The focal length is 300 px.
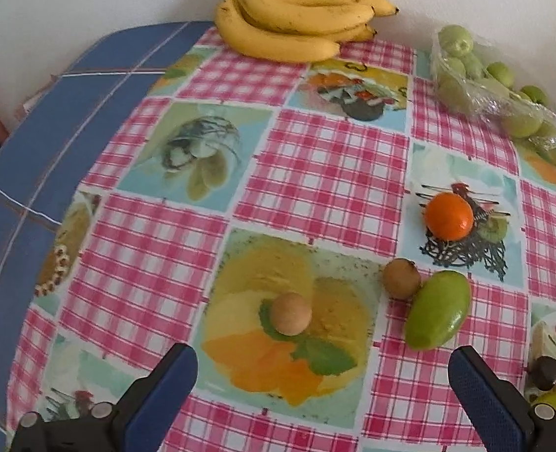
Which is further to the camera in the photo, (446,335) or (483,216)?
(483,216)

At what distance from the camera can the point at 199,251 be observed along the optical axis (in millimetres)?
214

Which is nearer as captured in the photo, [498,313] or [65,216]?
[498,313]

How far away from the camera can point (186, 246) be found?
217mm

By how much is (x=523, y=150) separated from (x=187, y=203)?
0.35 m

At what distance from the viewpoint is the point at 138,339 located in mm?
186

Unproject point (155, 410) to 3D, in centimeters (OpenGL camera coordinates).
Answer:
(-3.8, -5.2, -7.2)

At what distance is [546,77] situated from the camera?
26.9 centimetres

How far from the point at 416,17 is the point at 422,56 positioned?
60 millimetres

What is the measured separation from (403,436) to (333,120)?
10.35 inches

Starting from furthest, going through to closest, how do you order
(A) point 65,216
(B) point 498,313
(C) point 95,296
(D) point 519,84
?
(D) point 519,84 → (A) point 65,216 → (C) point 95,296 → (B) point 498,313

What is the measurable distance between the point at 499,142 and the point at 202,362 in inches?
13.56

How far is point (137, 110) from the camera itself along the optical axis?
0.982ft

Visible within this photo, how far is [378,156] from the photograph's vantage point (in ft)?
0.81

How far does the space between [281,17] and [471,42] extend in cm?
21.8

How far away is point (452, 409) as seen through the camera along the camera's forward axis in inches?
5.83

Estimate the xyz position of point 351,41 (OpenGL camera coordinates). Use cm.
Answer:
(8.9, 25.4, -34.8)

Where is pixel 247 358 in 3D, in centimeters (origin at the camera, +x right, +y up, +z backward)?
(-2.1, -8.2, -17.8)

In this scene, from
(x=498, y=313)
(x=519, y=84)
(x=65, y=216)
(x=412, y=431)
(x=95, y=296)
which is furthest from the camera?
(x=519, y=84)

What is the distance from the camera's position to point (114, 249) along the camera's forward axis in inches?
8.66

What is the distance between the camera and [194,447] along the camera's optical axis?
0.491ft

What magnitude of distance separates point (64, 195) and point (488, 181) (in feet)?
1.36

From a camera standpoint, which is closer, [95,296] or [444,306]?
[444,306]
